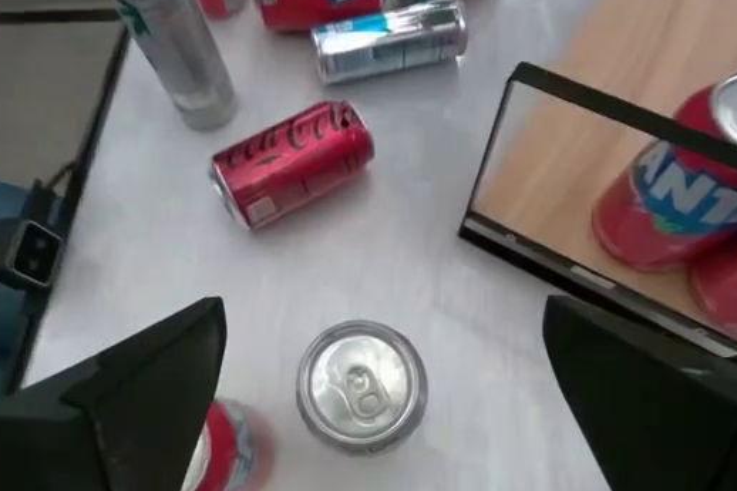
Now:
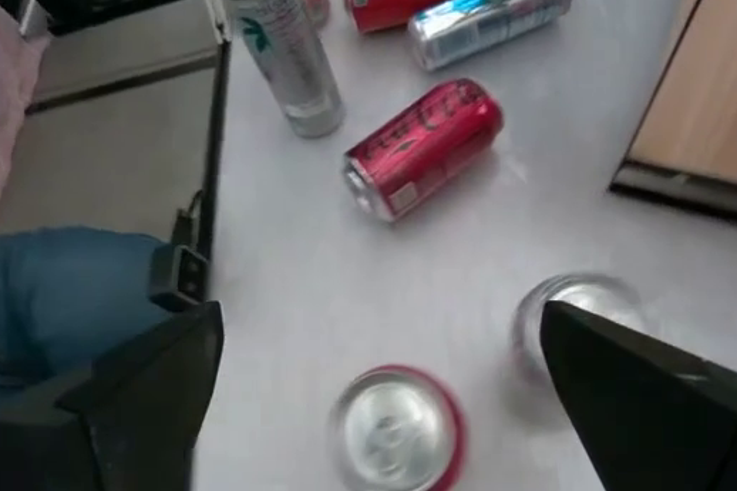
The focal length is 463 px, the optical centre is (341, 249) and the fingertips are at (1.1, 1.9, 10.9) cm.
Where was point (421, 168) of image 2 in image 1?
[281, 185]
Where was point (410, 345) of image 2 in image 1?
[245, 354]
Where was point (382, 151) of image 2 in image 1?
[244, 161]
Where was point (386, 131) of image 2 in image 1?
[254, 142]
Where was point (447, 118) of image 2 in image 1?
[315, 140]
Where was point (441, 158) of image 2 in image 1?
[302, 179]
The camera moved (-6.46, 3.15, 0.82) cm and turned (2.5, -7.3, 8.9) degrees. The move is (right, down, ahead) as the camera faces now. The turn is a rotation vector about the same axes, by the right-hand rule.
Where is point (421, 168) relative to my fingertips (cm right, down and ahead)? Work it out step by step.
In image 1: (281, 185)
Lens distortion: small
With the camera's turn undone = (281, 185) rotated by (-2.5, 7.3, -8.9) degrees = (333, 211)
Parallax in x = 333 - 421 = -88 px
Pixels from centre = 333 - 341 = -8 px
Depth = (focal length * move right - pixels from centre * move ahead) / parallax = (463 * (-6.46) - (-8) * 0.82) / (-88) = (-2990.98 - (-6.56)) / (-88) = -2984.42 / (-88) = 33.9 cm
Right of the camera = (x - centre x) * depth / focal length = (421 - 341) * 33.9 / 463 = 5.9 cm
Down from the camera = (y - centre y) * depth / focal length = (168 - 249) * 33.9 / 463 = -5.9 cm
Offset = (right, down, depth) - fingertips = (5.9, -5.9, 33.9) - (1.1, 1.9, 10.9) = (4.8, -7.8, 23.0) cm
Would closing now pinch that exact spot? no
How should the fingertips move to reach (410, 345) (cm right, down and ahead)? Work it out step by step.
In image 1: (245, 354)
Lens distortion: small
With the camera's turn undone = (245, 354) rotated by (-2.5, 7.3, -8.9) degrees = (323, 383)
Parallax in x = 323 - 410 = -87 px
Pixels from centre = 323 - 341 = -18 px
Depth = (focal length * move right - pixels from centre * move ahead) / parallax = (463 * (-6.46) - (-18) * 0.82) / (-87) = (-2990.98 - (-14.76)) / (-87) = -2976.22 / (-87) = 34.2 cm
Right of the camera = (x - centre x) * depth / focal length = (410 - 341) * 34.2 / 463 = 5.1 cm
Down from the camera = (y - centre y) * depth / focal length = (345 - 249) * 34.2 / 463 = 7.1 cm
Offset = (right, down, depth) - fingertips = (5.1, 7.1, 34.2) - (1.1, 1.9, 10.9) = (4.0, 5.2, 23.3) cm
Would closing now pinch that exact spot? no
